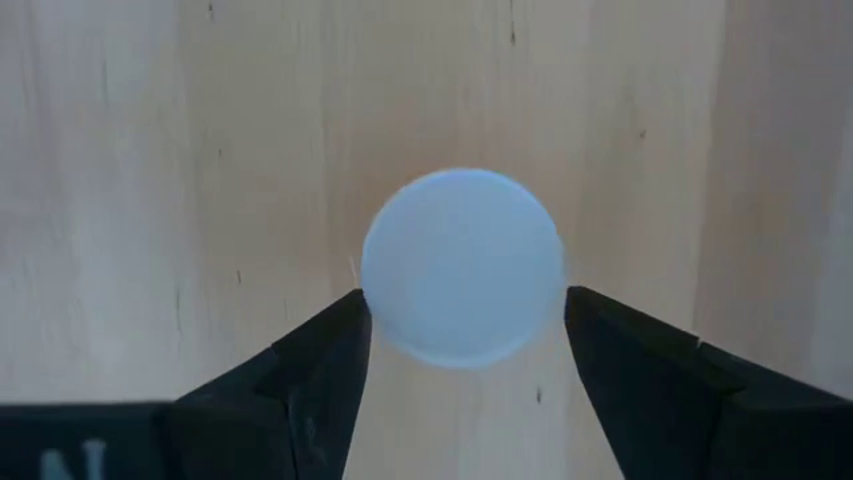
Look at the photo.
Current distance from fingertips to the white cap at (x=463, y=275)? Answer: Estimated at 19 mm.
